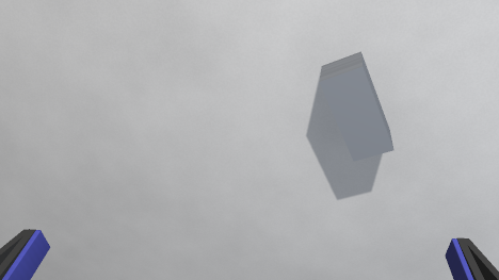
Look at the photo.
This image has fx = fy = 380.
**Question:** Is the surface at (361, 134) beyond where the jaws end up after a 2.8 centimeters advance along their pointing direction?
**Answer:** Yes

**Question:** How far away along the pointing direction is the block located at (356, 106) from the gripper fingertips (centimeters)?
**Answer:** 6.6 centimeters forward.

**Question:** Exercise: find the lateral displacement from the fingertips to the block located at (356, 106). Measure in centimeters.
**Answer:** That's 3.5 centimeters right.

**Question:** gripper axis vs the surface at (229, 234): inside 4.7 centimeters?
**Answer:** No

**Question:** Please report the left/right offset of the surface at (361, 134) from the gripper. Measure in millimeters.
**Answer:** Around 38 millimeters right.

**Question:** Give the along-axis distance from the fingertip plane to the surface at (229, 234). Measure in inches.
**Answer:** Roughly 3.1 inches ahead of the tips.

